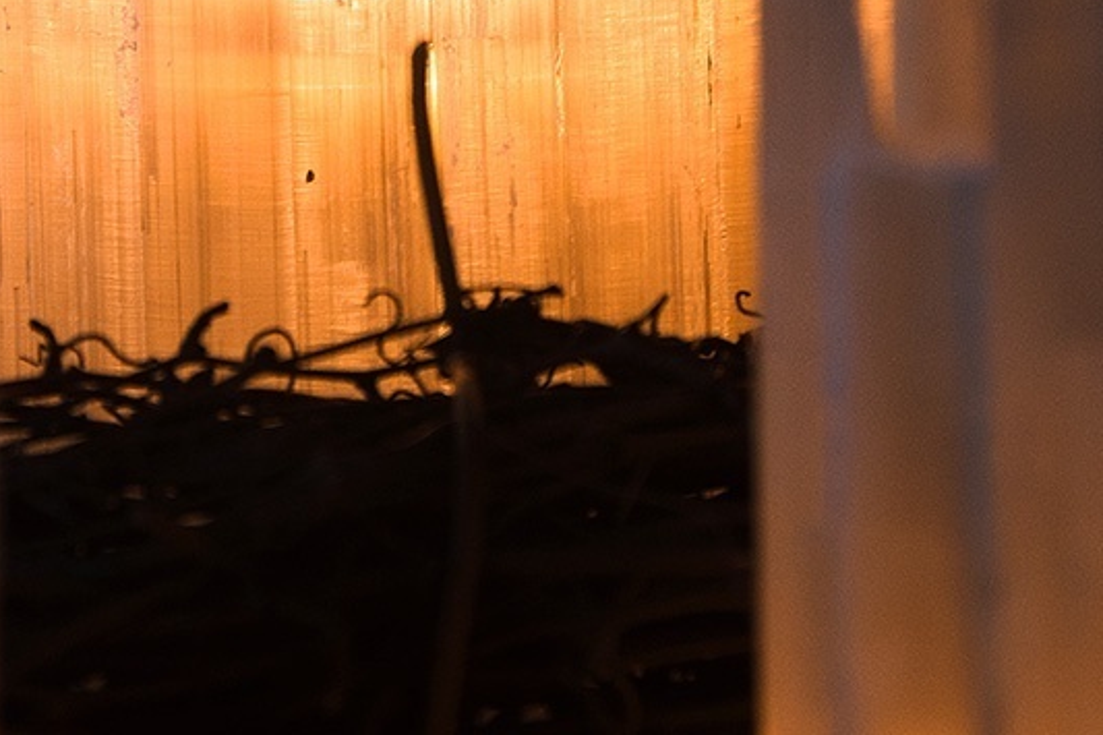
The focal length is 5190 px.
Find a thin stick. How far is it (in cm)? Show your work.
Position in the image: (435, 189)
Opposite edges: (414, 46), (454, 324)
Size in the image = √((454 − 414)² + (324 − 46)²) = 281 px
Physical size ≈ 2.5 cm
Distance = focal length × physical size ÷ size in the image = 5190 × 2.5 ÷ 281 = 46.2 cm
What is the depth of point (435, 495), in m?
0.425
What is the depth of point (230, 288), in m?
0.469
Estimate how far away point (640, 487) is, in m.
0.430
